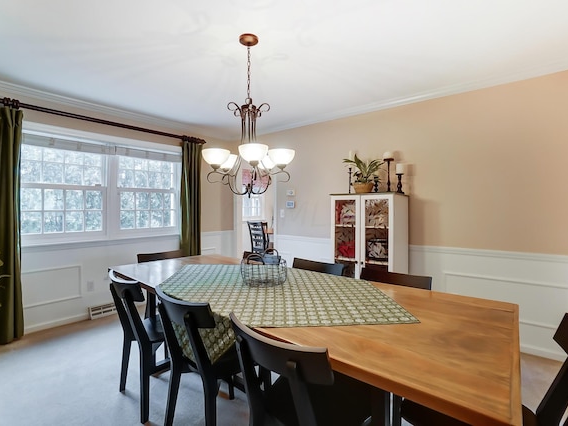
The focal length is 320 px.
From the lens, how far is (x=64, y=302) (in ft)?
10.9

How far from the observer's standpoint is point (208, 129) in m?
4.50

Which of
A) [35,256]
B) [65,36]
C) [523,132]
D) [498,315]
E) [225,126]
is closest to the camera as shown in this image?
[498,315]

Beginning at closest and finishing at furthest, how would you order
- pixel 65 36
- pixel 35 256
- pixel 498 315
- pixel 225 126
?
pixel 498 315, pixel 65 36, pixel 35 256, pixel 225 126

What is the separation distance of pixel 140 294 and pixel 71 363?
1412 millimetres

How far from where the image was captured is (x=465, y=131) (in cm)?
291

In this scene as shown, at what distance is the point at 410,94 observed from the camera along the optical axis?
3.12 m

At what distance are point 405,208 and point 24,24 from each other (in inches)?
128

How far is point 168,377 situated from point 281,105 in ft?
9.06

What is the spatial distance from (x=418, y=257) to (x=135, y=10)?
304 centimetres

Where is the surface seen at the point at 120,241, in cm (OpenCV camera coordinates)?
(-193, 34, 375)

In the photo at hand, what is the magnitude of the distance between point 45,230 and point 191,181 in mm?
1675

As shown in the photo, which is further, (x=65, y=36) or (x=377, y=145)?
(x=377, y=145)

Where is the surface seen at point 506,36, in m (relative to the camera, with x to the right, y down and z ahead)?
(1.44, -1.14, 2.05)

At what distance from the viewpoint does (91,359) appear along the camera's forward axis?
2.58m

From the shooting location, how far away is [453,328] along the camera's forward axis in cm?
124

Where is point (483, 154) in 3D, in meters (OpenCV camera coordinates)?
(1.78, -0.52, 2.82)

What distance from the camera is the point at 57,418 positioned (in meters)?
1.88

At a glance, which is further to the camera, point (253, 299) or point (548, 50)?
point (548, 50)

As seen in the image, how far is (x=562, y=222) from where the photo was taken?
2489 mm

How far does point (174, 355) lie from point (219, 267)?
845mm

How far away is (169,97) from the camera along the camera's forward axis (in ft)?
10.6

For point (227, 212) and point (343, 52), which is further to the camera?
point (227, 212)
